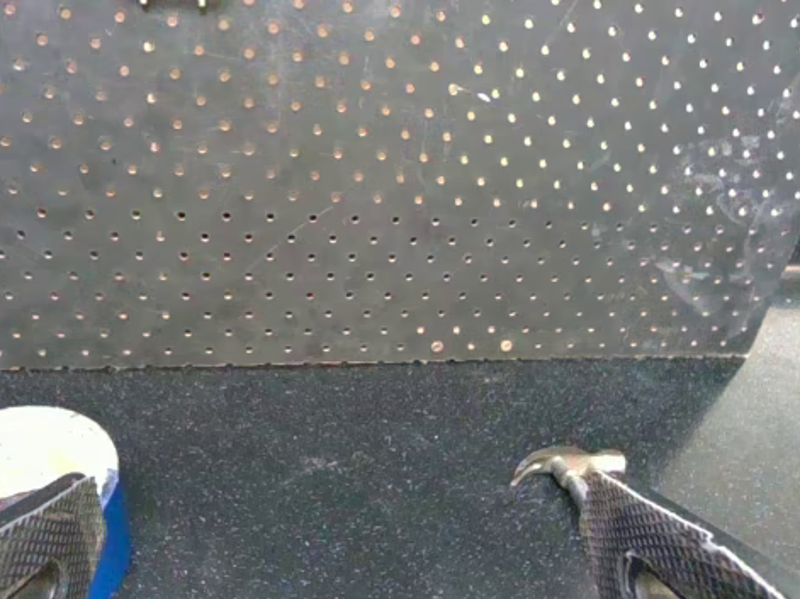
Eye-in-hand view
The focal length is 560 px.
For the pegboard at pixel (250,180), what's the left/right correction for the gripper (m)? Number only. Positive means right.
-0.058
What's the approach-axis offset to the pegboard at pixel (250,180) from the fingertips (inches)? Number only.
9.5
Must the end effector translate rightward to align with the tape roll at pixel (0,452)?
nope
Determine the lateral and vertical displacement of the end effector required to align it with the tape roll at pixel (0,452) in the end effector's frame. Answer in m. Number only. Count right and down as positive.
(-0.161, 0.105)
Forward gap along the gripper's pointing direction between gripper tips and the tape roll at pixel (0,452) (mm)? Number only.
118
